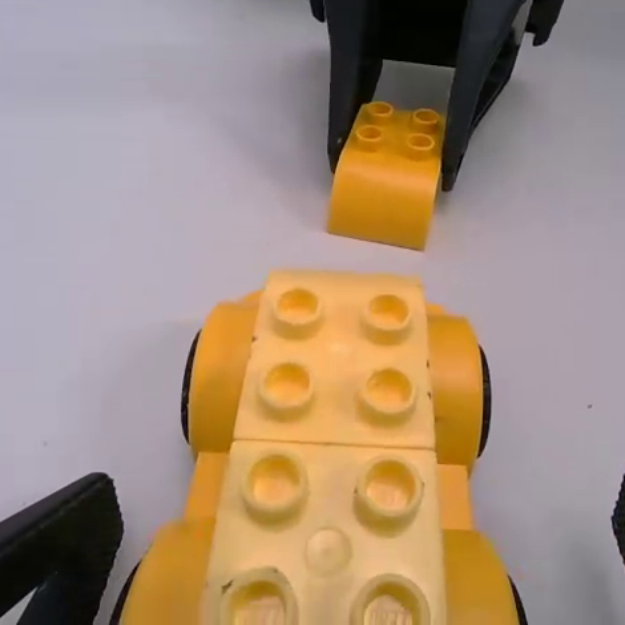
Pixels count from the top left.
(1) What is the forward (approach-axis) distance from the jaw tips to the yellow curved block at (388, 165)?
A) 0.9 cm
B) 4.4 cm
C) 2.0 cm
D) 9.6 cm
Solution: D) 9.6 cm
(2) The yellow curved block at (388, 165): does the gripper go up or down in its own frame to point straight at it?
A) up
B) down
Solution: A) up
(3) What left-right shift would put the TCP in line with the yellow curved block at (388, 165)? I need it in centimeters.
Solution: right 0.7 cm
